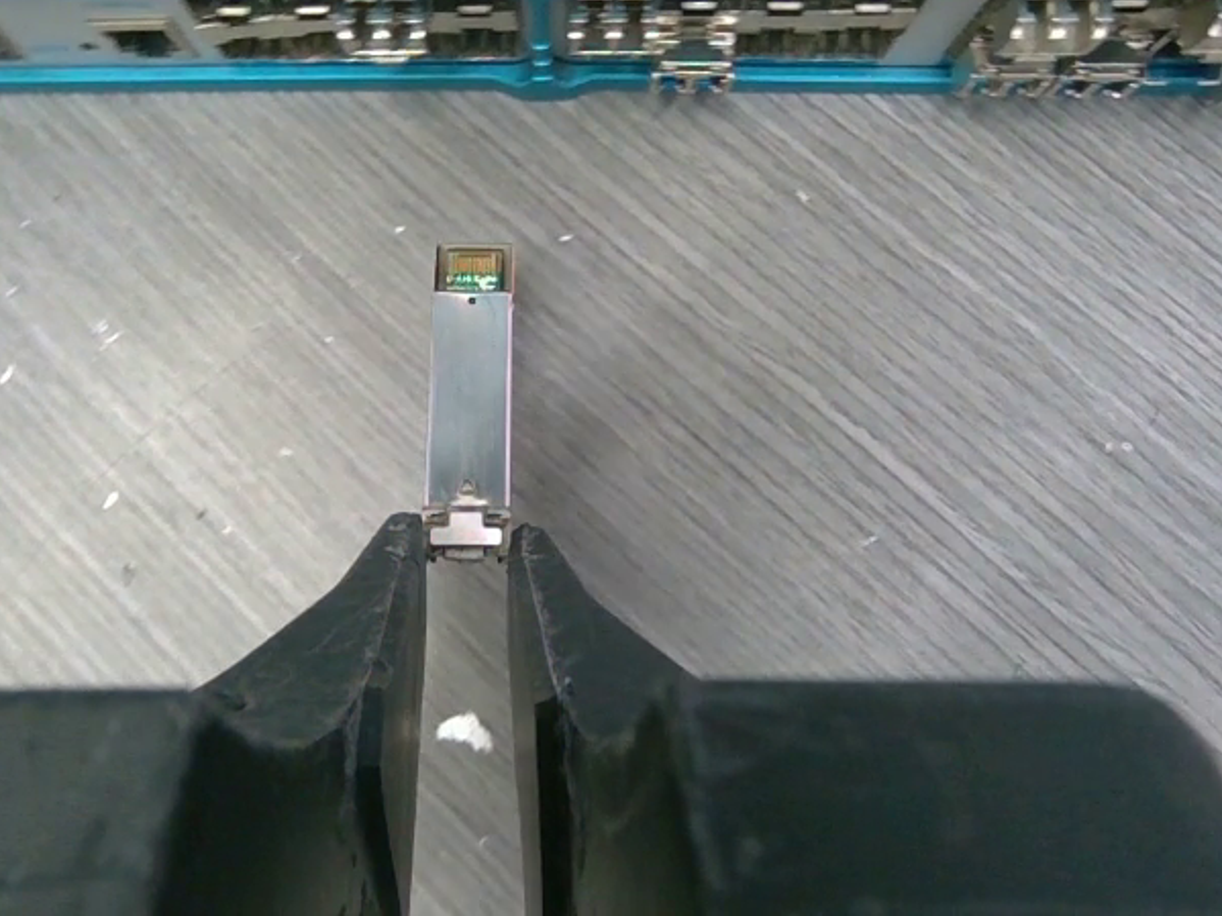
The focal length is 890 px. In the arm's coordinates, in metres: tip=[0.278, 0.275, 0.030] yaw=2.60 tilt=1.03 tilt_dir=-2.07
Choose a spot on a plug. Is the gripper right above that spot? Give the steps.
Plug: at (468, 396)
Where the gripper would land: (467, 544)
Gap right in the picture ≈ 0.001 m
Gap up in the picture ≈ 0.023 m
Picture right, in the arm's axes = (cos(yaw), sin(yaw)) = (cos(2.60), sin(2.60)) = (-0.857, 0.516)
Picture up, in the arm's axes = (-sin(yaw), cos(yaw)) = (-0.516, -0.857)
Move = gap right · picture right + gap up · picture up = 0.001 · (-0.857, 0.516) + 0.023 · (-0.516, -0.857) = (-0.013, -0.019) m
New position = tip + move = (0.278, 0.275) + (-0.013, -0.019) = (0.265, 0.256) m
Distance to move = √((-0.013)² + (-0.019)²) = 0.023 m
Lined up (within 0.02 m)? 0.023 ≥ 0.02, so no
